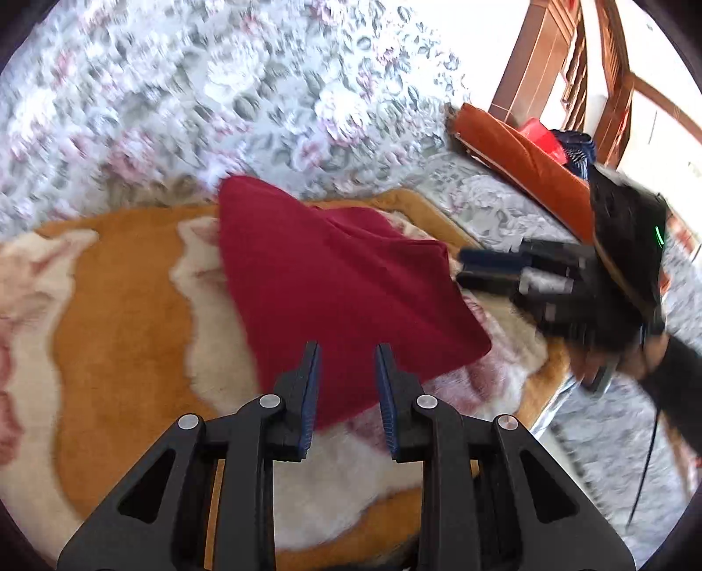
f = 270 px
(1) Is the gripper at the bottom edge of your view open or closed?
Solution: open
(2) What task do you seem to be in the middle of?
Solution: folding or arranging cloth
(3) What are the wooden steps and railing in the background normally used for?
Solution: going between floors
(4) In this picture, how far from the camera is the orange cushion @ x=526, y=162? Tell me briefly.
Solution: 415 mm or so.
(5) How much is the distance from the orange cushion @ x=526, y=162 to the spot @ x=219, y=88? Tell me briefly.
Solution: Estimated: 575 mm.
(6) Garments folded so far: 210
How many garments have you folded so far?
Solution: I have folded 210 garments so far.
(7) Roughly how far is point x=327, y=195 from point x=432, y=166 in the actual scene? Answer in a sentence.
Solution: It comes to 257 mm.
